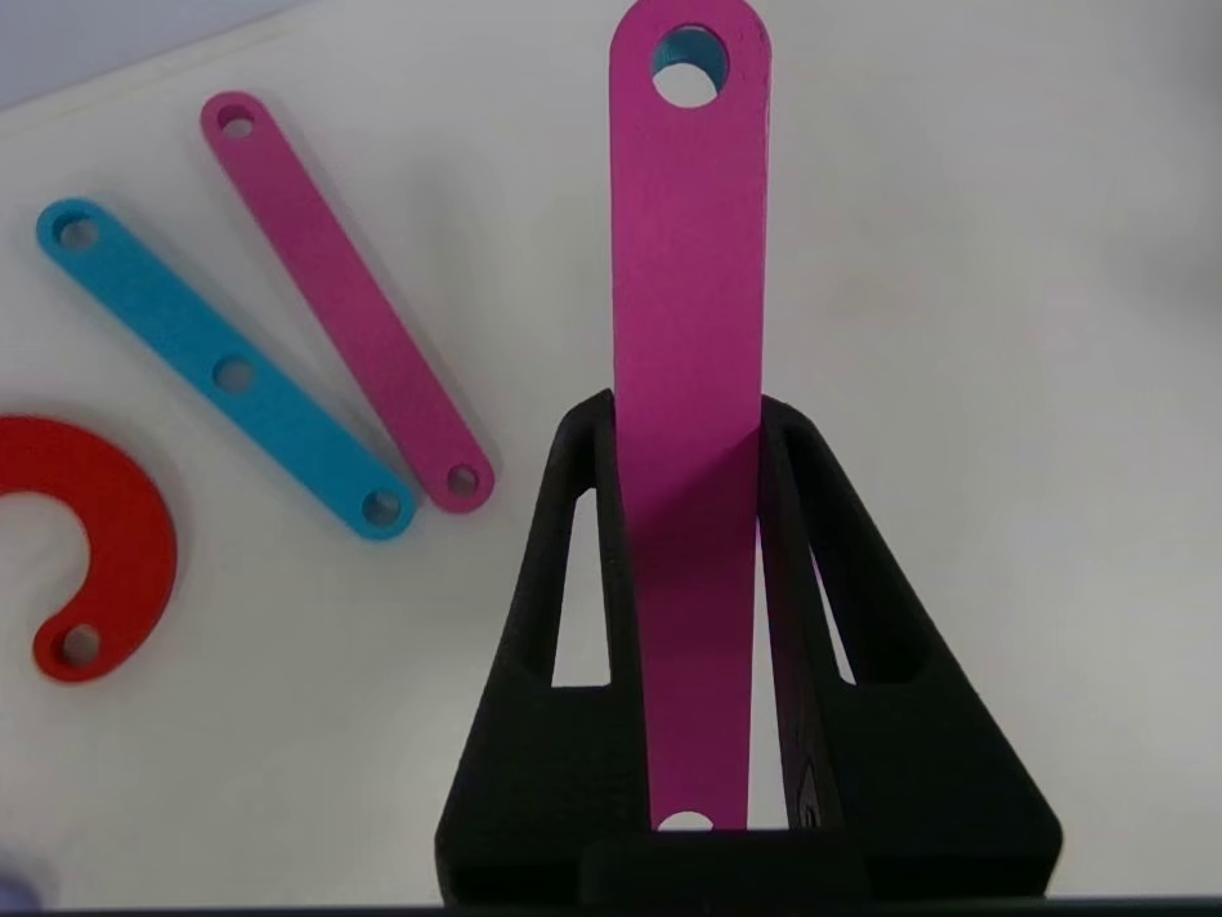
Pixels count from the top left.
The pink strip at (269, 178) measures 1.8 cm across.
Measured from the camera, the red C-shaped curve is 20.0 cm away.
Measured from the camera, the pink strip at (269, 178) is 22.4 cm away.
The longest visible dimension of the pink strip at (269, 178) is 13.2 cm.
